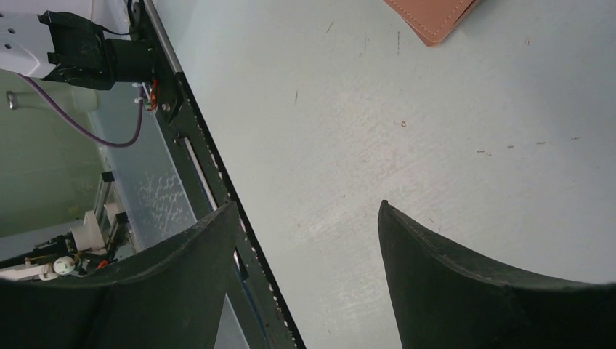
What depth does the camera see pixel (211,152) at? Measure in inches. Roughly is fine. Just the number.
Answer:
17
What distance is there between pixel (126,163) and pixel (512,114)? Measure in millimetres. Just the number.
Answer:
779
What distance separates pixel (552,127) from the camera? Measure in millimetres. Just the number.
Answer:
170
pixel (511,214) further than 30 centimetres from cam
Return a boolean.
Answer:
false
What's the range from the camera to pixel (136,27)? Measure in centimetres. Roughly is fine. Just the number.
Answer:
51
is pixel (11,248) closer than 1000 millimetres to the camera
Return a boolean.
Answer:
false
